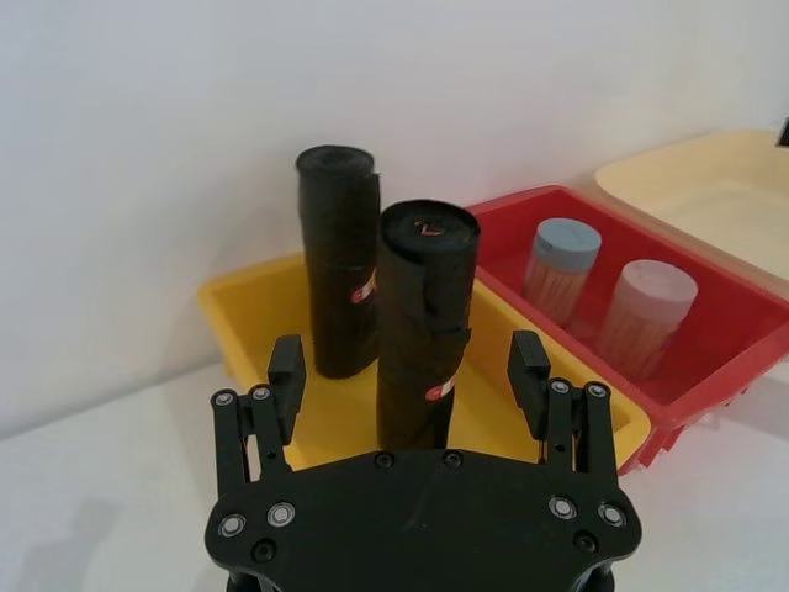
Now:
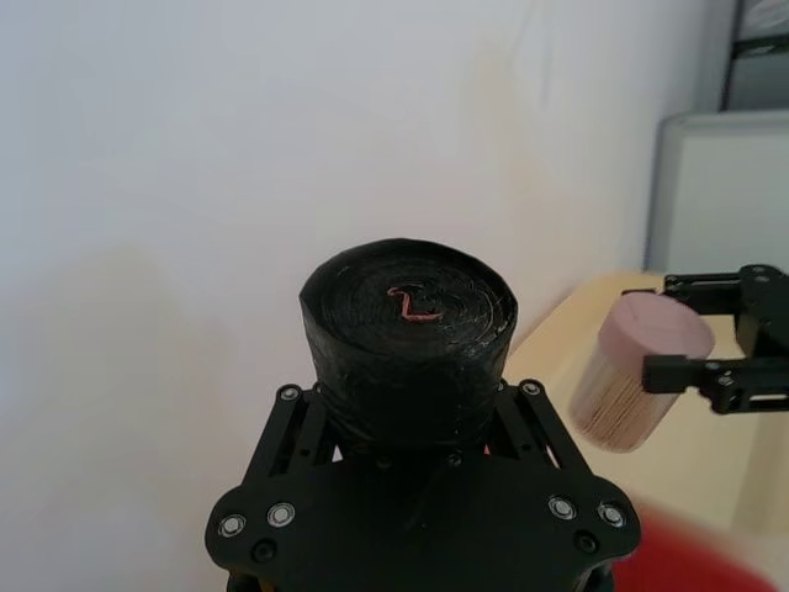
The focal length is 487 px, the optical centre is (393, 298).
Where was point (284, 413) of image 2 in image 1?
on the gripper
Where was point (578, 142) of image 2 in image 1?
out of view
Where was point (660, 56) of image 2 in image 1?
out of view
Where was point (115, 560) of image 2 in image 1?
[347, 118]
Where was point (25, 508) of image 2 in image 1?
[321, 37]
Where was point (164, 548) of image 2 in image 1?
[371, 134]
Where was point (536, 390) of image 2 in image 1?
on the gripper
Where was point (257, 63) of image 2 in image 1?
out of view
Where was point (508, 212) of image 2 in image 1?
[689, 15]
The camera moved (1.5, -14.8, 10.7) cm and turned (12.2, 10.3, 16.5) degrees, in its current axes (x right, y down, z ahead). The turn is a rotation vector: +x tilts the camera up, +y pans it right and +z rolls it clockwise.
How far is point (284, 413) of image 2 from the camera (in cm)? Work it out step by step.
In image 1: it moves with the camera, so can't triangulate
Depth ≈ 14.7 cm
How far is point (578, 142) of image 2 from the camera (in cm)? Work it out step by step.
In image 1: out of view, so can't triangulate
Depth ≈ 55.7 cm
